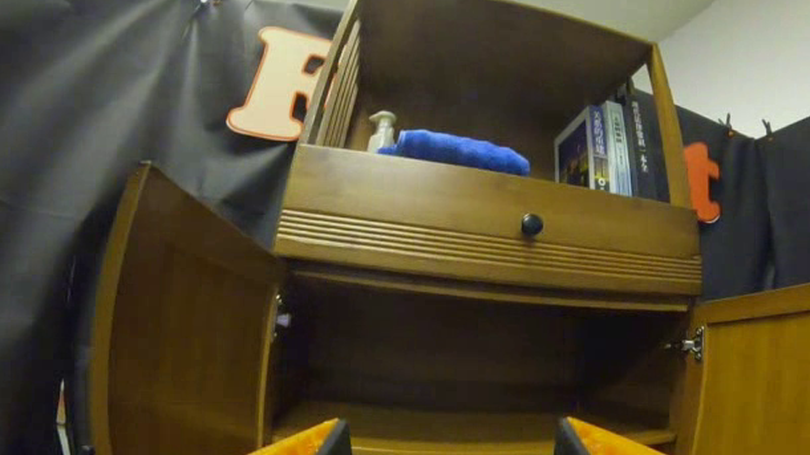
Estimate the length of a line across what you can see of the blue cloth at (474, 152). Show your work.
Actual size ≈ 16.9 cm
Opposite edges: (398, 141), (527, 161)
Size in pixels = √((527 - 398)² + (161 - 141)²) = 131 px
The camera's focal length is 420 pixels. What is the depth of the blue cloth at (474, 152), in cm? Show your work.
Distance = focal length × actual size / size in pixels = 420 × 16.9 / 131 = 54.2 cm
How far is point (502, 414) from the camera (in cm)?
65.7
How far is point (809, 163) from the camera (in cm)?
100.8
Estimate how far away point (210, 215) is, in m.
0.239
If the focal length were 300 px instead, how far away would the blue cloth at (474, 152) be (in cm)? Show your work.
Distance = focal length × actual size / size in pixels = 300 × 16.9 / 131 = 38.7 cm
